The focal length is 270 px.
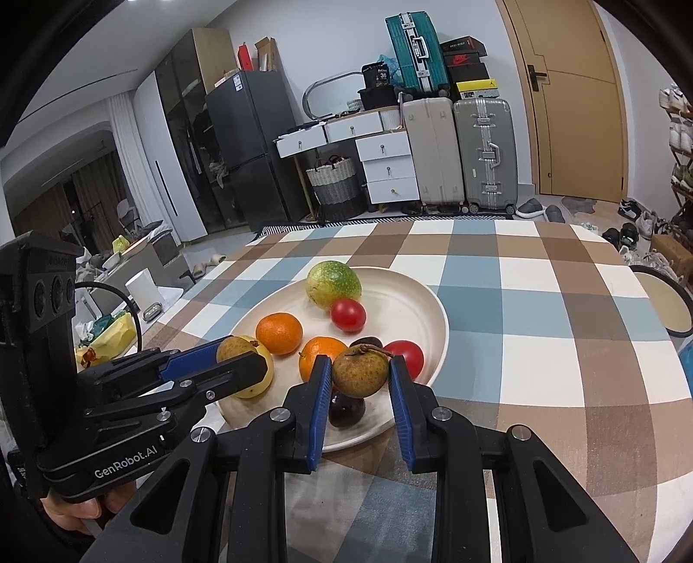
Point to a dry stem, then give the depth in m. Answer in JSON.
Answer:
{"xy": [366, 348], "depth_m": 0.122}

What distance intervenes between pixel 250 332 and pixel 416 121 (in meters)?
1.568

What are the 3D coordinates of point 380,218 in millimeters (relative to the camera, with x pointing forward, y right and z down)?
(1770, 141, -566)

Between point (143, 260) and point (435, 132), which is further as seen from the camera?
point (435, 132)

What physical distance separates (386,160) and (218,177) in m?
1.679

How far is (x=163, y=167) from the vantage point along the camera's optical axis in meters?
2.213

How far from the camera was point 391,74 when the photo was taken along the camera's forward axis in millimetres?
1234

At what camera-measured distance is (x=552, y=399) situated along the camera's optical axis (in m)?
0.134

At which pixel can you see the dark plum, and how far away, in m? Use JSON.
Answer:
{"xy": [347, 412], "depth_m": 0.150}

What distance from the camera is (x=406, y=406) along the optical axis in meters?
0.086

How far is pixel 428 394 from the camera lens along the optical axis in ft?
0.310

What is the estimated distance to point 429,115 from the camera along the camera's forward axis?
1.239 metres

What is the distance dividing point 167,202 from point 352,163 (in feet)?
8.293

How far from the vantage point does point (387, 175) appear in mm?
1592

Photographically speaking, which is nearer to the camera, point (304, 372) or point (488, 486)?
point (488, 486)

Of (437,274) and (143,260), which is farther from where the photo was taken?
(143,260)

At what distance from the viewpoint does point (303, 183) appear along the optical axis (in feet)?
6.431

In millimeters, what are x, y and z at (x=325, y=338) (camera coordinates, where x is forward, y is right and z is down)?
(178, -23, 26)

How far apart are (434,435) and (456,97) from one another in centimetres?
180.0
